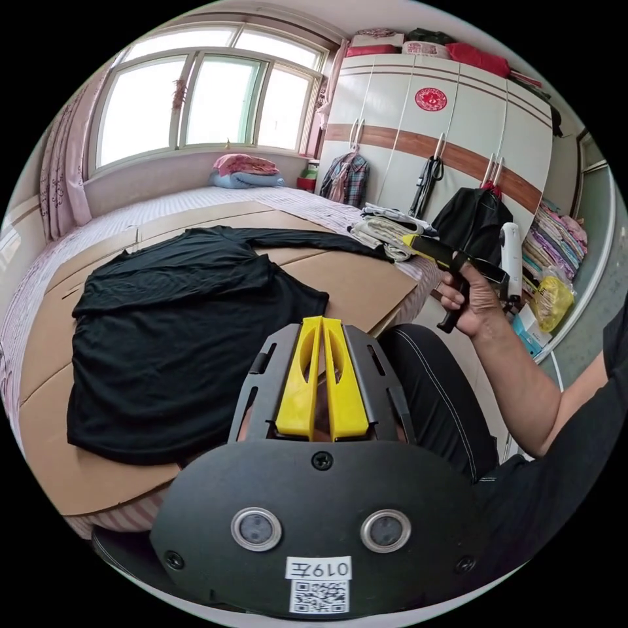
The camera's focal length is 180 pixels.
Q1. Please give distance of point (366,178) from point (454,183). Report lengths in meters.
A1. 1.272 meters

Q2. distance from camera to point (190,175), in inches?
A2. 69.1 inches

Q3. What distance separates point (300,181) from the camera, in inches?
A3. 119.0 inches

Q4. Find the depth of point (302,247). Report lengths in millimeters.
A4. 741 millimeters

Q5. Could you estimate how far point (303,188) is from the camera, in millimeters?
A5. 3058 millimeters

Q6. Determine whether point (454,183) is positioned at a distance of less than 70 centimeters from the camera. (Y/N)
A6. N

